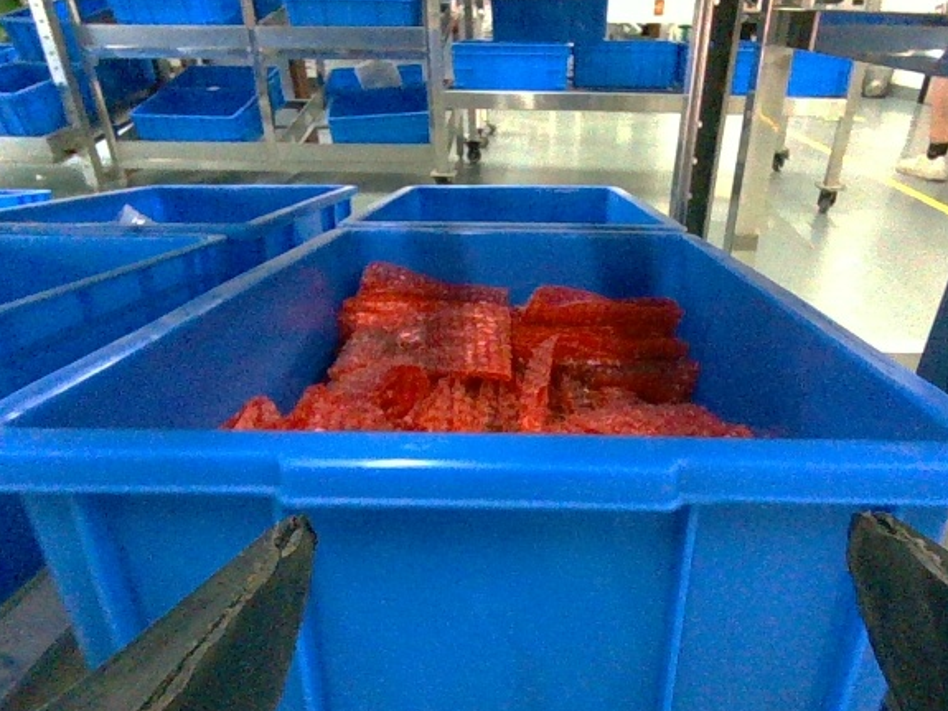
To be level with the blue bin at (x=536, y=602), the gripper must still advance 87 mm.
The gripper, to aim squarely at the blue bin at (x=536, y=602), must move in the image down.
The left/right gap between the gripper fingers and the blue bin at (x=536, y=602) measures 4 mm left.
